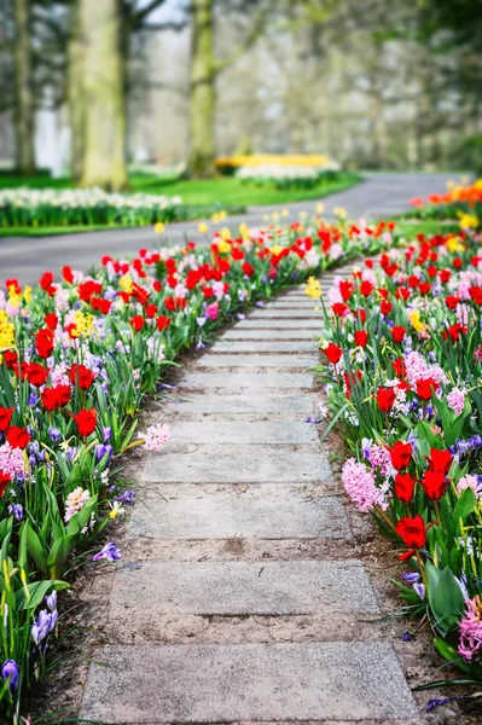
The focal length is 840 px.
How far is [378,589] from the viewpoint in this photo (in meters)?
2.43

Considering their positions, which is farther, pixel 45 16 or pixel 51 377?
pixel 45 16

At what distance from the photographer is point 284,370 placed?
468cm

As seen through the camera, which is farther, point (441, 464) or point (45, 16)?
point (45, 16)

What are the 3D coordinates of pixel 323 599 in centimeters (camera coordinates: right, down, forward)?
(23, 67, 236)

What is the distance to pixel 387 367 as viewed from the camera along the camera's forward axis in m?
3.56

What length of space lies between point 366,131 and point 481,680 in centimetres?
5512

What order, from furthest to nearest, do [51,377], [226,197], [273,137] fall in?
[273,137]
[226,197]
[51,377]

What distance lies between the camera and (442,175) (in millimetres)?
35219

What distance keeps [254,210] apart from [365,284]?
11.3 metres

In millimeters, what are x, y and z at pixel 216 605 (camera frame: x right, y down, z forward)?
(-67, 676, 2328)

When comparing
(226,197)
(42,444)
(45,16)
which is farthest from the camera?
(45,16)

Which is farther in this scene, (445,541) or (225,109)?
(225,109)

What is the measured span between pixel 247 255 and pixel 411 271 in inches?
64.2

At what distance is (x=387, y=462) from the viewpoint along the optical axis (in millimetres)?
2709

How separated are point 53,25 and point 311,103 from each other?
20667 millimetres

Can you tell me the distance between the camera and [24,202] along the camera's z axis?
13188mm

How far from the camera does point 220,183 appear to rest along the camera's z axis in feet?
78.2

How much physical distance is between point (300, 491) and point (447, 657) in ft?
3.77

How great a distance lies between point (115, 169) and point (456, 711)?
53.4ft

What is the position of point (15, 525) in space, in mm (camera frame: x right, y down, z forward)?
(-696, 501, 2584)

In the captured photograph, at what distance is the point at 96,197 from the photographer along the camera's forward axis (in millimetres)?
13359

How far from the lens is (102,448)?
9.56 feet
